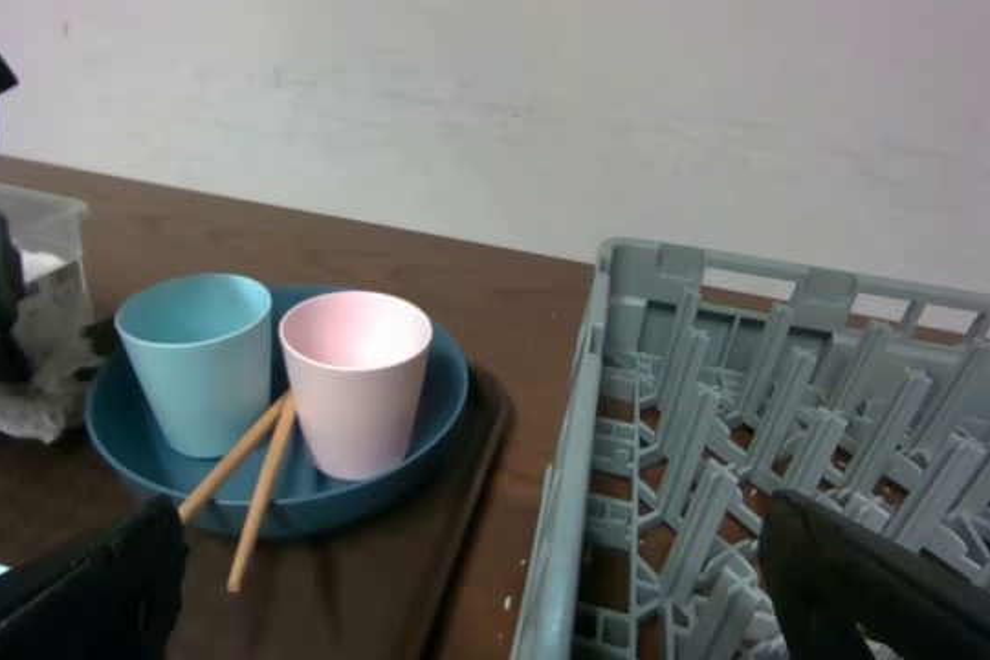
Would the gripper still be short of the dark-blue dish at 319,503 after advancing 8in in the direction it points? no
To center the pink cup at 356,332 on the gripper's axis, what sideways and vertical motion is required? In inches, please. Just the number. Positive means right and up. [-2.3, -2.6]
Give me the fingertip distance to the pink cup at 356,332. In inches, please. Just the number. 9.5
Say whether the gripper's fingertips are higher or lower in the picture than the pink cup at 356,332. lower
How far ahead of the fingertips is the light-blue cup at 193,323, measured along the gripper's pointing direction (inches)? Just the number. 9.1
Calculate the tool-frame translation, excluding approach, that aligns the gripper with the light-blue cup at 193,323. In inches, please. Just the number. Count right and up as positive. [-5.9, -2.5]
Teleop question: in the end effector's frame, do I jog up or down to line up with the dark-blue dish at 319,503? down
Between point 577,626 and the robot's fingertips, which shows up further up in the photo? the robot's fingertips
